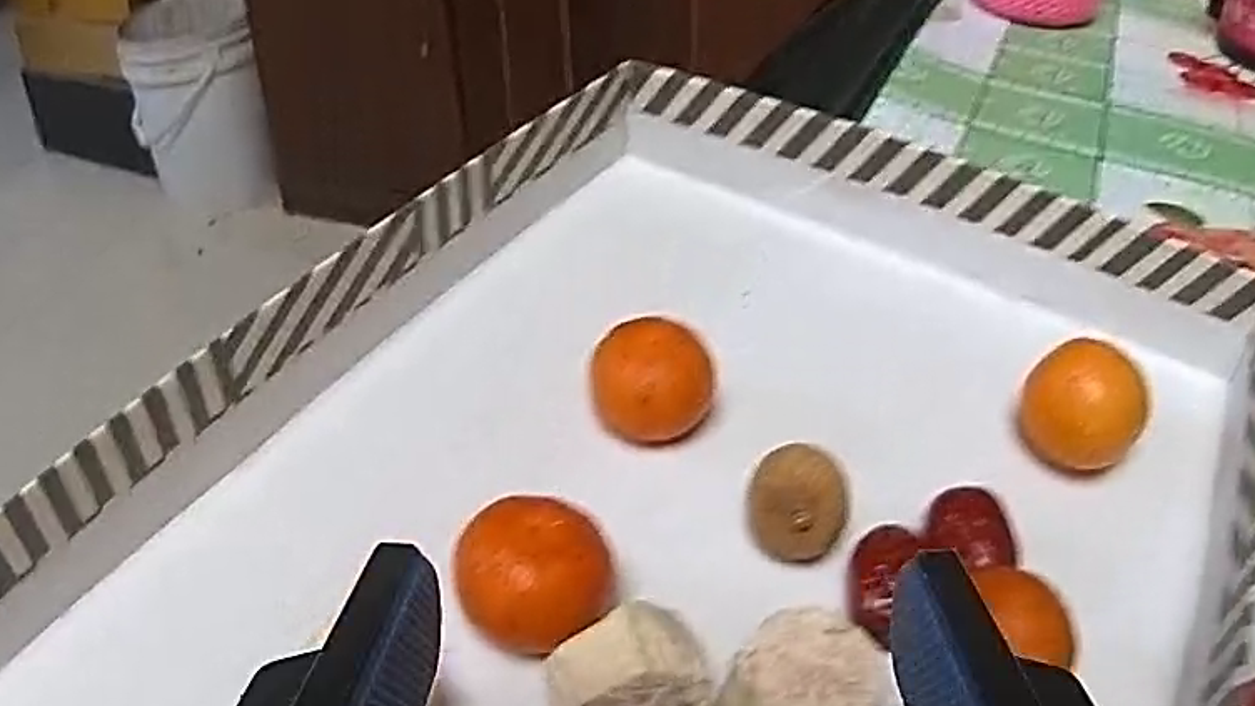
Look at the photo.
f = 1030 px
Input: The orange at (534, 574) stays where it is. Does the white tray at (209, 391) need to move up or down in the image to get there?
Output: down
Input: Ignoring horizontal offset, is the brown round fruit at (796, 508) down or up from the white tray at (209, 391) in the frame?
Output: down
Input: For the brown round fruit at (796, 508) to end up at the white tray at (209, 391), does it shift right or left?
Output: left
